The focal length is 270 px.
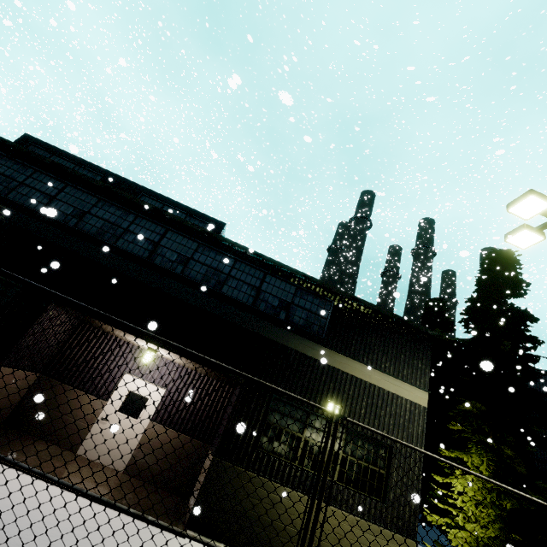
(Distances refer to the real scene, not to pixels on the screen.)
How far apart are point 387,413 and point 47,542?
8420mm

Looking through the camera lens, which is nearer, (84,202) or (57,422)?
(57,422)

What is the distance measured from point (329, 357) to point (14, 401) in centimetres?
973

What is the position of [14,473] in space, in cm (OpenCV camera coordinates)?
(-545, 423, 577)

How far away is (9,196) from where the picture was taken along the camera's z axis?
9.16m

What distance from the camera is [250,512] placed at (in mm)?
6906

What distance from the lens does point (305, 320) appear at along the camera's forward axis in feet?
31.4

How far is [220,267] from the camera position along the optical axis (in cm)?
974

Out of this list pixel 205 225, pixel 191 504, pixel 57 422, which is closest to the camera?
pixel 191 504

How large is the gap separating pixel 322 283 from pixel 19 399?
10.3 metres

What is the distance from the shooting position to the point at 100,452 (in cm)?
834

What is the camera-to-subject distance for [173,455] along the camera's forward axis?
8.67m

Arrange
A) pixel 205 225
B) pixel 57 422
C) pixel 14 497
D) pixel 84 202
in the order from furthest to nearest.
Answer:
pixel 205 225
pixel 84 202
pixel 57 422
pixel 14 497

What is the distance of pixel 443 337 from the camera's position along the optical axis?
20.3 metres

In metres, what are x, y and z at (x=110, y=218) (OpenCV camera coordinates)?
(-5.72, -1.94, 9.61)

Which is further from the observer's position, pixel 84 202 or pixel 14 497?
pixel 84 202

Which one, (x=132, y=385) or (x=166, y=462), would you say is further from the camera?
(x=132, y=385)

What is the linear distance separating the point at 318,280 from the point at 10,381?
9750 millimetres

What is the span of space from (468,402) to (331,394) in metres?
7.14

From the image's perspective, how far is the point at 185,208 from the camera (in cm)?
1384

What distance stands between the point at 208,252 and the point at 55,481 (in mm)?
7734

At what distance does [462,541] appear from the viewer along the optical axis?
9047 millimetres

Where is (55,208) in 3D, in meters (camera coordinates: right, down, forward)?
(-7.44, -2.23, 9.32)
